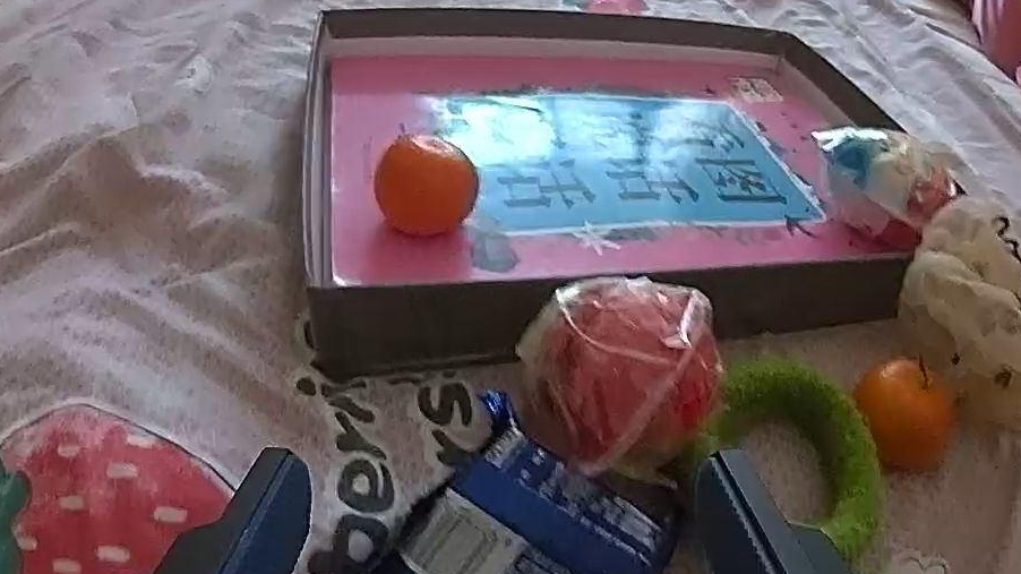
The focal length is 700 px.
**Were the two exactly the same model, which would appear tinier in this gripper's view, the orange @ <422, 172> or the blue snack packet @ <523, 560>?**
the orange

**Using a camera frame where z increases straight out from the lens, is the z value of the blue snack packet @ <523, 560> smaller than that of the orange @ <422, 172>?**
yes

